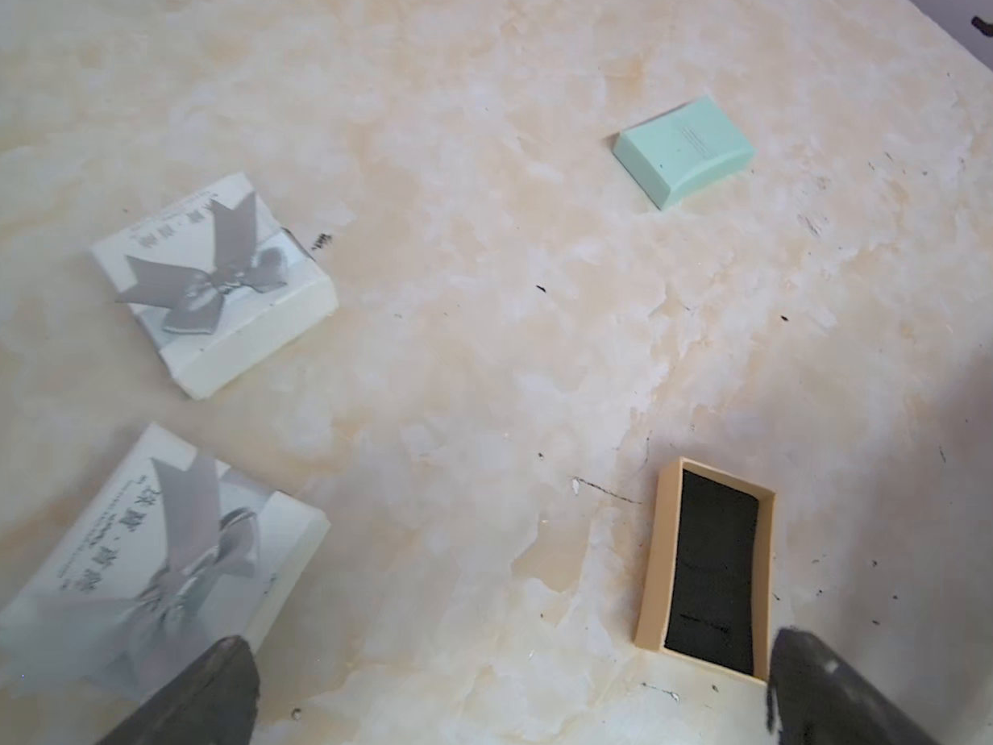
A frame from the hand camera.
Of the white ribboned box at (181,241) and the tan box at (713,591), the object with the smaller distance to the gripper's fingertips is the tan box.
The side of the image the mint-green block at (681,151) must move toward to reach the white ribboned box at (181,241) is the left.
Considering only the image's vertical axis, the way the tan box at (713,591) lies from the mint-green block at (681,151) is down.
